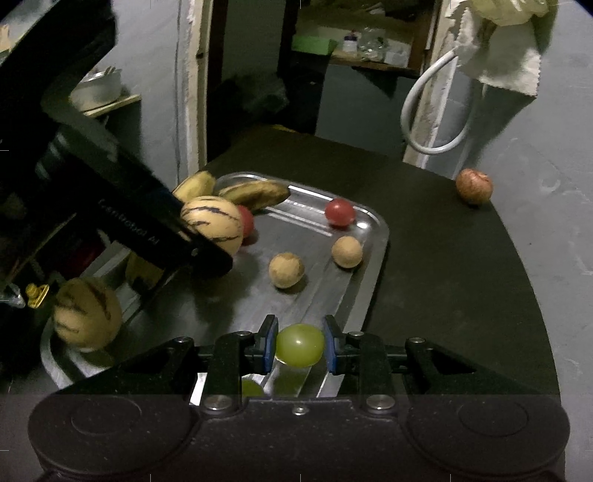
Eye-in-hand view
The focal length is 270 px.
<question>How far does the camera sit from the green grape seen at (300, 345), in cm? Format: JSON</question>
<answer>{"value_cm": 13}</answer>
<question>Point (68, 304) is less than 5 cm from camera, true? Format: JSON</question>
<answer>{"value": false}</answer>
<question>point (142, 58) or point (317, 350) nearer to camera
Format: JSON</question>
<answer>{"value": "point (317, 350)"}</answer>
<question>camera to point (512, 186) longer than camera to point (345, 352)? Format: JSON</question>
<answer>{"value": true}</answer>
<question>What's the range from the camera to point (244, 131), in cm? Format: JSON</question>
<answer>{"value_cm": 163}</answer>
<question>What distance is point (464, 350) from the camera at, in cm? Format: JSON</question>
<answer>{"value_cm": 20}</answer>
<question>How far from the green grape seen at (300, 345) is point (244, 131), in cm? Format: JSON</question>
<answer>{"value_cm": 175}</answer>
